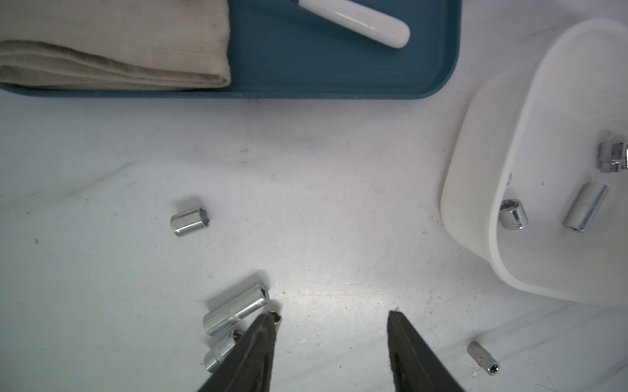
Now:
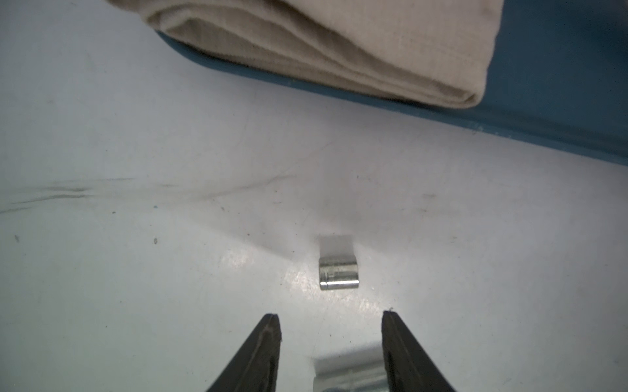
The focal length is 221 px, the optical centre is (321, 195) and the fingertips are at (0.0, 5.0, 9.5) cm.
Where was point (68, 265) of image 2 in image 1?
out of view
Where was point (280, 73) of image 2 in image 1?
[91, 89]
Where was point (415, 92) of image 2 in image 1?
[188, 82]
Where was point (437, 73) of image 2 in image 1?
[184, 67]
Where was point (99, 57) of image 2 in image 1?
out of view
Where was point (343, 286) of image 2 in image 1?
[191, 228]
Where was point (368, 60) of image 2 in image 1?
[141, 69]
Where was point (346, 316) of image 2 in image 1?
[217, 257]
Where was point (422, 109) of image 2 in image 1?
[207, 92]
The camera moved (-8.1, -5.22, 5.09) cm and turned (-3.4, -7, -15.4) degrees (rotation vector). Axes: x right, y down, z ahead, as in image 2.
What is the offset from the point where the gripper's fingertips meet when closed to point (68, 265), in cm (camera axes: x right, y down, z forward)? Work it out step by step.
In image 1: out of view, so can't triangulate
Depth by eye ≈ 11.8 cm
Right of the camera ≈ -13.6 cm
Down from the camera ≈ 3.5 cm
From the fingertips = (right, down, depth) - fingertips = (-13.6, 3.5, 11.8) - (0.0, 5.0, 9.5) = (-13.6, -1.5, 2.3) cm
Between the fingers? no
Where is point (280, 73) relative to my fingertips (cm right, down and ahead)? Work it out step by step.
In image 1: (91, 89)
Lens distortion: small
Without the rotation = (91, 89) rotated by (3.4, 7, 15.4) degrees = (168, 34)
Disparity in x = 168 - 280 = -112 px
Pixels from centre = 168 - 321 = -153 px
Depth = (focal length * move right - pixels from centre * move ahead) / disparity = (221 * (-8.1) - (-153) * 5.09) / (-112) = (-1790.1 - (-778.77)) / (-112) = -1011.33 / (-112) = 9.0 cm
Right of the camera ≈ -1.7 cm
Down from the camera ≈ -4.7 cm
From the fingertips = (right, down, depth) - fingertips = (-1.7, -4.7, 9.0) - (0.0, 5.0, 9.5) = (-1.7, -9.7, -0.5) cm
Between the fingers? no
